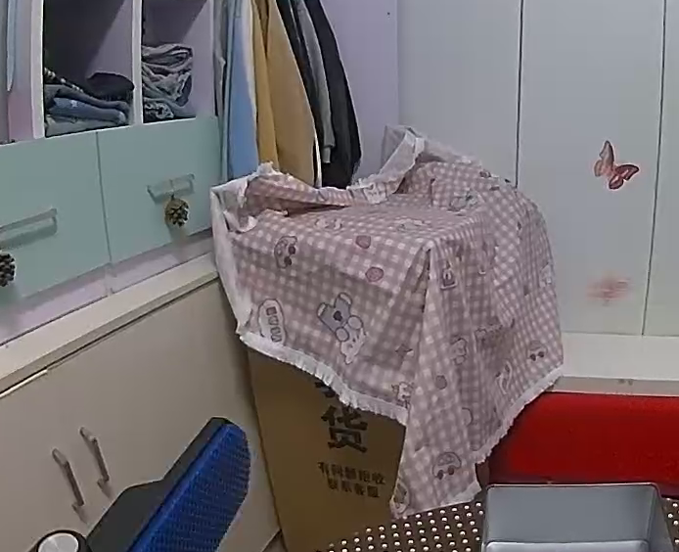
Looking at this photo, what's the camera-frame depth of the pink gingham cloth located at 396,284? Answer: Approximately 1.03 m
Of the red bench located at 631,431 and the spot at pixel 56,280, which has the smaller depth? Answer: The spot at pixel 56,280
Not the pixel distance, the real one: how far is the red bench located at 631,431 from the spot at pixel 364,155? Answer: Approximately 1.06 m
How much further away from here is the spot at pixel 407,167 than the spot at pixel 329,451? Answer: Approximately 0.35 m
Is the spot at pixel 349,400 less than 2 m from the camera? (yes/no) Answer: Yes
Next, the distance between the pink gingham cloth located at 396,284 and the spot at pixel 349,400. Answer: Approximately 0.22 m
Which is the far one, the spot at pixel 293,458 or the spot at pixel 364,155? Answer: The spot at pixel 364,155
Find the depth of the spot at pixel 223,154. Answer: Approximately 1.34 m
